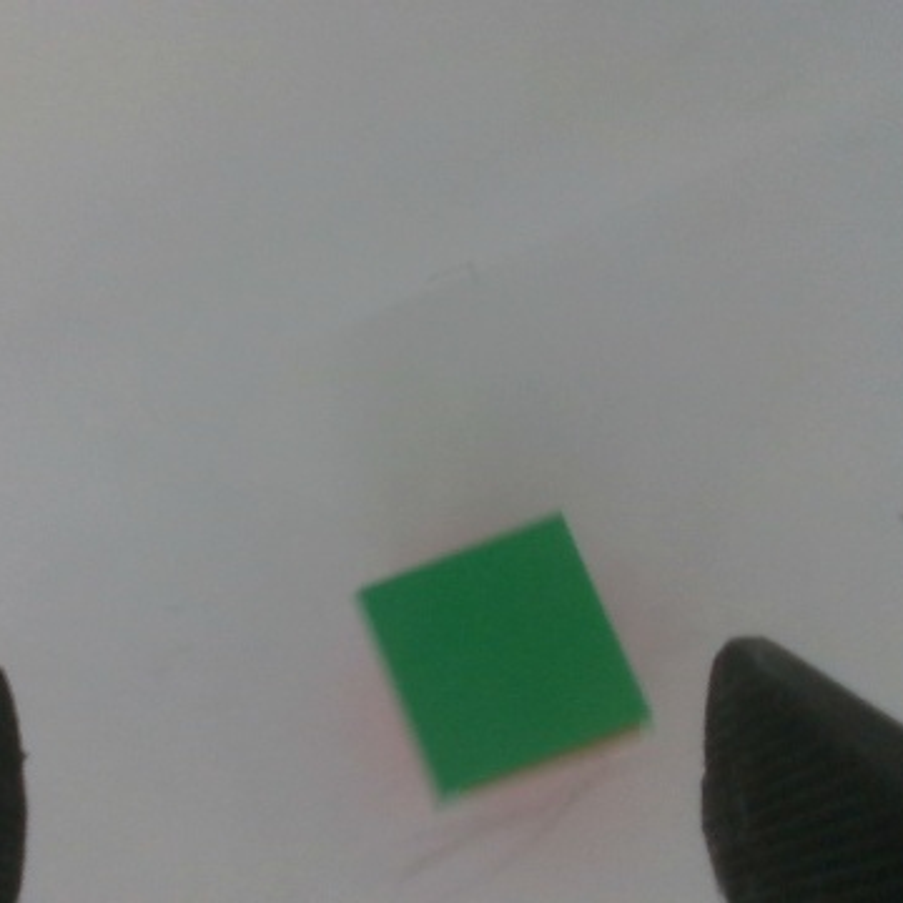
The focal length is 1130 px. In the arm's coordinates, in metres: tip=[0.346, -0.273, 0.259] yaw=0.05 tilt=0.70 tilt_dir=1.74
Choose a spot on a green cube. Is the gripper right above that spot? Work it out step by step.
Green cube: pixel (492, 628)
Going straight down, the gripper lands at: (436, 769)
Offset right in the picture ≈ 0.013 m
Offset up in the picture ≈ 0.028 m
Picture right, in the arm's axes = (cos(yaw), sin(yaw)) = (cos(0.05), sin(0.05)) = (0.999, 0.050)
Picture up, in the arm's axes = (-sin(yaw), cos(yaw)) = (-0.050, 0.999)
Move = offset right × picture right + offset up × picture up = 0.013 × (0.999, 0.050) + 0.028 × (-0.050, 0.999) = (0.012, 0.029) m
Target = tip + move = (0.346, -0.273) + (0.012, 0.029) = (0.358, -0.244) m
Length of the move = √(0.012² + 0.029²) = 0.031 m
Lined up (within 0.02 m)? 0.031 ≥ 0.02, so no
